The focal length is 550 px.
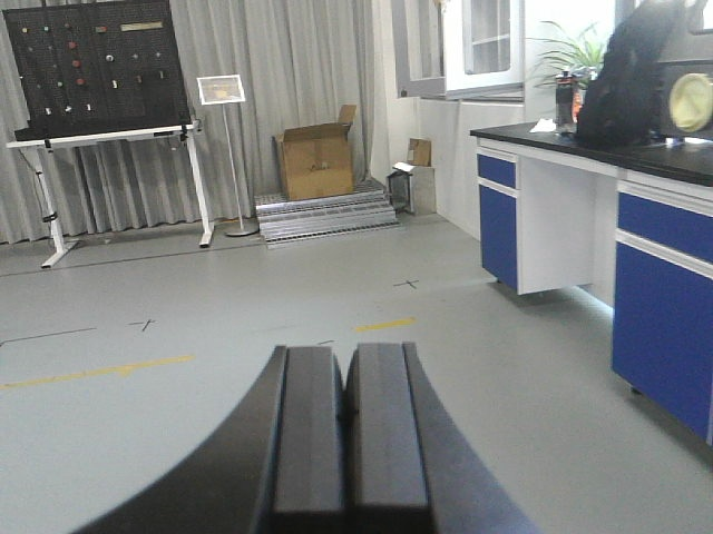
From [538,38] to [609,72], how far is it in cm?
97.1

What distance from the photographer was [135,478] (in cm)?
154.8

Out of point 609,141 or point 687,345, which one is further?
point 609,141

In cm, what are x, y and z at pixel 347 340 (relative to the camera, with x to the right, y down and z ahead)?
(1.0, 40.4, 224.5)

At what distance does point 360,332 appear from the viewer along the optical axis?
2315 mm

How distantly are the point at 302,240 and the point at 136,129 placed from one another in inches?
51.01

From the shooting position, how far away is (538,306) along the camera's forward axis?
2397 mm

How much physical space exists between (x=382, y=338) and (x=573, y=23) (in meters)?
1.624

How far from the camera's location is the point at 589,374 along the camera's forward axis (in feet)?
6.069

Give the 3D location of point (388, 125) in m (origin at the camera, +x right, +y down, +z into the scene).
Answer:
(0.354, -0.952, 4.452)

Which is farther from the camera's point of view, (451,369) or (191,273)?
(191,273)

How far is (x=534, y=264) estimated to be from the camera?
90.71 inches

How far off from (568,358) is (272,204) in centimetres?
252.6

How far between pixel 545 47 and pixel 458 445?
8.913 feet

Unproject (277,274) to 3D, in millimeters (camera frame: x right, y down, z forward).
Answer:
(-378, 181, 3120)

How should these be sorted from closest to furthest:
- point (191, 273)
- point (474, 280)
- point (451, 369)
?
1. point (451, 369)
2. point (474, 280)
3. point (191, 273)

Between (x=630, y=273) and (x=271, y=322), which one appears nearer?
(x=630, y=273)

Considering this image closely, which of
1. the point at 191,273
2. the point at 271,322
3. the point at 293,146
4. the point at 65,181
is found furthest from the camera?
the point at 65,181

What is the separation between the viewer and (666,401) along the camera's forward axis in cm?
149.5

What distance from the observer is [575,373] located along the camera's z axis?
6.122 ft

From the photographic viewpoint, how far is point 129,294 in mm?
3023

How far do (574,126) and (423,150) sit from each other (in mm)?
2105

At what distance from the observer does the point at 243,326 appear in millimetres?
2472
